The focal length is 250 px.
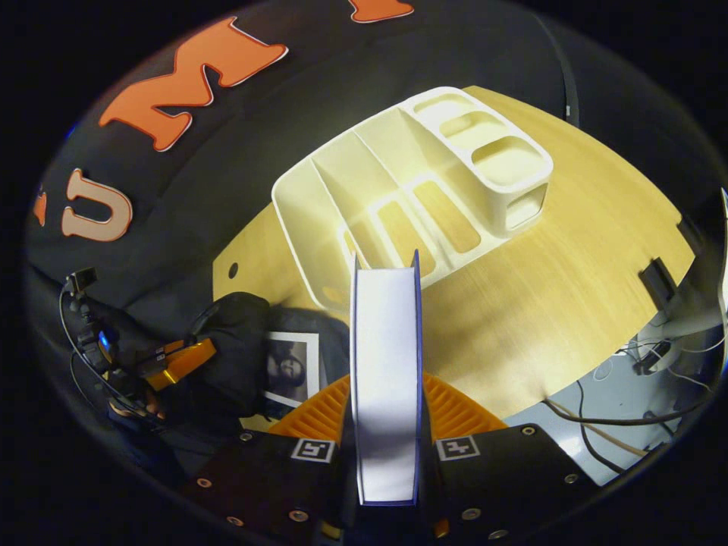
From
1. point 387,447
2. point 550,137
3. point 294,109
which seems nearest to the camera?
point 387,447

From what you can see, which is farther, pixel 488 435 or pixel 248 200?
pixel 248 200

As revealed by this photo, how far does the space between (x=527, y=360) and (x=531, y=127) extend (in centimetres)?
52.4

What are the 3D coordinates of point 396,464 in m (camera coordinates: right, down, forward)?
(0.015, 0.114, 0.089)

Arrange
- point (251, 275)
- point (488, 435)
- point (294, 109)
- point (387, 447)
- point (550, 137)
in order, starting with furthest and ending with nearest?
point (251, 275), point (294, 109), point (550, 137), point (387, 447), point (488, 435)

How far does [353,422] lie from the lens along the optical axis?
0.093m

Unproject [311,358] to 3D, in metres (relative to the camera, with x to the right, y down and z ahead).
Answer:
(-0.094, 0.167, 0.394)

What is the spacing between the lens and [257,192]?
63.3 centimetres

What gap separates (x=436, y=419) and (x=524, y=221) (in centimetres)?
32.5

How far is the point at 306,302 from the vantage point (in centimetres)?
48.4

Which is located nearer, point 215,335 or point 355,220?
point 215,335

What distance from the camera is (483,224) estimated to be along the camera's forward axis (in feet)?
1.110

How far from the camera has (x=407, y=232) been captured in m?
0.410

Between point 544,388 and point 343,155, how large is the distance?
0.495m

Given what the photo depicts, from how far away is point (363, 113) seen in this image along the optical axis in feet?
1.641

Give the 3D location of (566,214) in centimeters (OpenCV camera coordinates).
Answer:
(31.5, -10.9, 27.5)

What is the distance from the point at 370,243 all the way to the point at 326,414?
1.219ft

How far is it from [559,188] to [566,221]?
0.074 metres

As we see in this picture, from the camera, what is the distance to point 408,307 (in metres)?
0.124

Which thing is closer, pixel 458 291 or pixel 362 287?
pixel 362 287

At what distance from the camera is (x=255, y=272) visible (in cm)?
61.2

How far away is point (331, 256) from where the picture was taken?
16.43 inches

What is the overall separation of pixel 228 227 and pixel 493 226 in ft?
2.461
